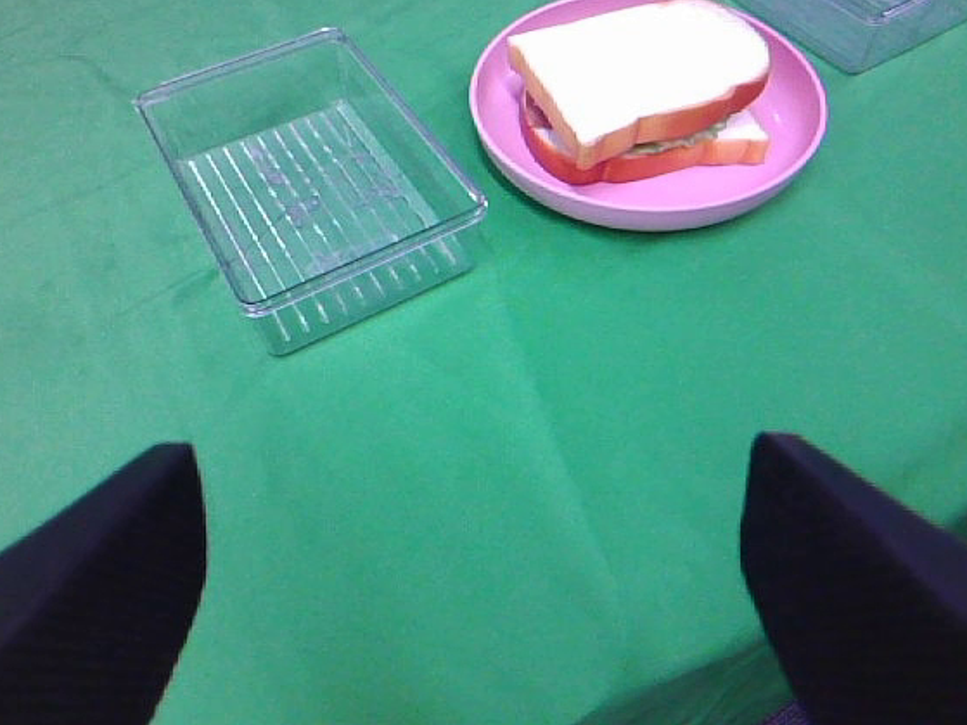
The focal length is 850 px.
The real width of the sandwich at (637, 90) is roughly 0.14 meters.
